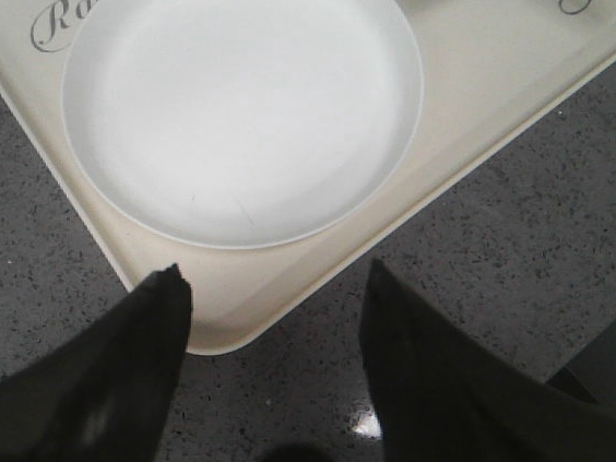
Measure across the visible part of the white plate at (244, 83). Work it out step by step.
Real size ≈ 18.3 cm
Edges: (62, 98), (421, 98)
Apparent size = 421 - 62 = 359 px
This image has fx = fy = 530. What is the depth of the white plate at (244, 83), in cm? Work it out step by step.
Depth = focal length * real size / apparent size = 530 * 18.3 / 359 = 27.0 cm
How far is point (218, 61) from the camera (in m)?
0.30
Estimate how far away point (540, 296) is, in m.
0.25
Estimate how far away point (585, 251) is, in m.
0.26
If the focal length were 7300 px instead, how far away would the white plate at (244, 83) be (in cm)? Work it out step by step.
Depth = focal length * real size / apparent size = 7300 * 18.3 / 359 = 372.1 cm
